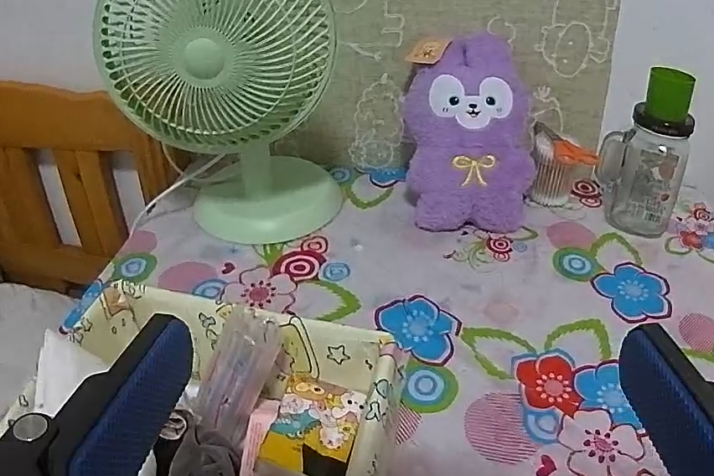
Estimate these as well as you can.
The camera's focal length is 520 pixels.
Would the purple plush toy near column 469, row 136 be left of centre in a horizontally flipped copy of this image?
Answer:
yes
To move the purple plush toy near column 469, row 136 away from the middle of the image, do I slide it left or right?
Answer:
right
